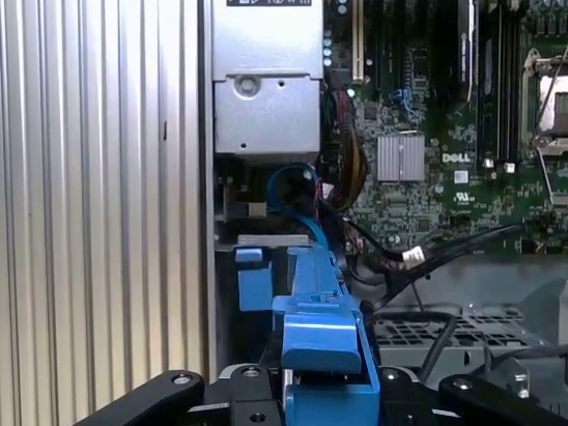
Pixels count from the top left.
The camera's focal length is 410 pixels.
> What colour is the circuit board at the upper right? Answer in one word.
Green
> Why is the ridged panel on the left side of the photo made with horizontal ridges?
The ridges on that panel actually run vertically in the photo, not horizontally.
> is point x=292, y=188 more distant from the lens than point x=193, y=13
No.
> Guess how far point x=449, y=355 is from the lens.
318 millimeters.
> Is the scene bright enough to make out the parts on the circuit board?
Yes, the scene is lit well enough to make out many of the board's parts.
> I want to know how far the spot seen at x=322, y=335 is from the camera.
106 millimeters.
